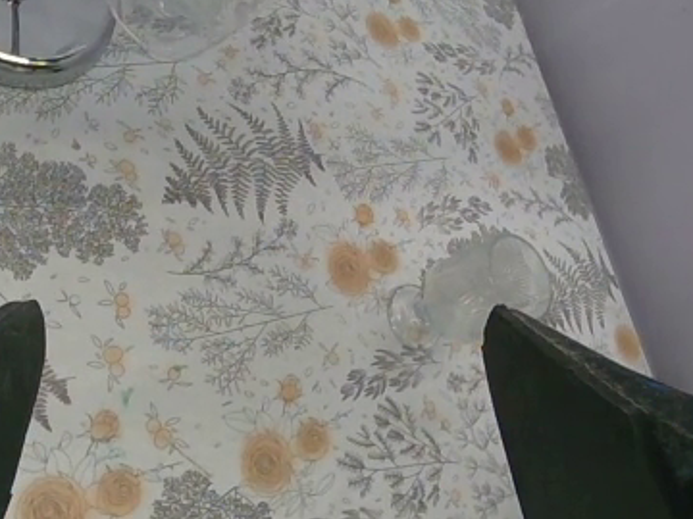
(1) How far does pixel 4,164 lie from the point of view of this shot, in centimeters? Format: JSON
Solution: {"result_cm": 45.4}
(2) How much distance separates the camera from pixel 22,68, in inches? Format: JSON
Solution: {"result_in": 18.4}
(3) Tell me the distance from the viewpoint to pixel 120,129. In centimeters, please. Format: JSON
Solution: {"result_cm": 51.4}
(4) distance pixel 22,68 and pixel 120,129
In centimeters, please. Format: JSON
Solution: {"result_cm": 7.7}
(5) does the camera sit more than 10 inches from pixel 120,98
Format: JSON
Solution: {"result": true}
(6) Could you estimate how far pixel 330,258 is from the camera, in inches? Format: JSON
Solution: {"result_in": 23.6}
